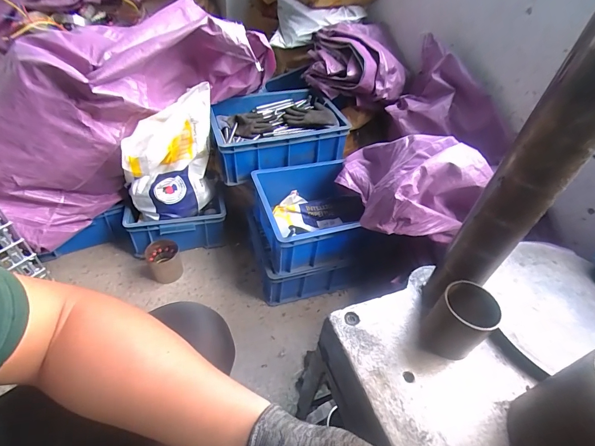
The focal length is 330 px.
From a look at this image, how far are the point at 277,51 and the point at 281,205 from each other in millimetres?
649

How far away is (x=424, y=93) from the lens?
102.9 centimetres

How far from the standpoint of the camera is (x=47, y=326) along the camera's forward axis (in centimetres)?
31.1

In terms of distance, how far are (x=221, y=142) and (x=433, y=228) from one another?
584 mm

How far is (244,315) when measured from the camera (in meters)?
0.95

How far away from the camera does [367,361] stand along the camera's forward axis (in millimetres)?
437

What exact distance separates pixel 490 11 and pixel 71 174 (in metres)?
1.25

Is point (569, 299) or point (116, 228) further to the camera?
point (116, 228)

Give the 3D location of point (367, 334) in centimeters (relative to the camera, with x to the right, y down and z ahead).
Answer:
(9.7, 15.5, 46.4)

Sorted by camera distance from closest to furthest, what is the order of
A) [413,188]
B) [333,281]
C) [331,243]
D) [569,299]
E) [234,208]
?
[569,299] < [413,188] < [331,243] < [333,281] < [234,208]

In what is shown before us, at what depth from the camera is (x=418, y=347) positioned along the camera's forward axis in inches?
18.05

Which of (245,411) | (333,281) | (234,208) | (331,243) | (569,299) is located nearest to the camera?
(245,411)

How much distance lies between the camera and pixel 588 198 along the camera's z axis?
0.81 meters

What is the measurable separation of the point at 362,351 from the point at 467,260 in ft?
0.60

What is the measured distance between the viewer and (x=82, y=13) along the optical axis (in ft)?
4.63

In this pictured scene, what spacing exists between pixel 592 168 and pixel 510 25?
444mm

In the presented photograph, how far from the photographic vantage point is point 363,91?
3.475 ft

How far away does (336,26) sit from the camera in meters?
1.21

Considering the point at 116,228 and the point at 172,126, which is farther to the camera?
the point at 116,228

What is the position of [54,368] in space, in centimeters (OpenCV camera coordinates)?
(-22.2, 13.3, 30.5)

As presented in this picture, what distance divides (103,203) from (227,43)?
1.814 ft

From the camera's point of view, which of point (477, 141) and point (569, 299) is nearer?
point (569, 299)

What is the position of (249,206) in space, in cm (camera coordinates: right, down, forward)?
(-15.5, -5.2, 107.1)
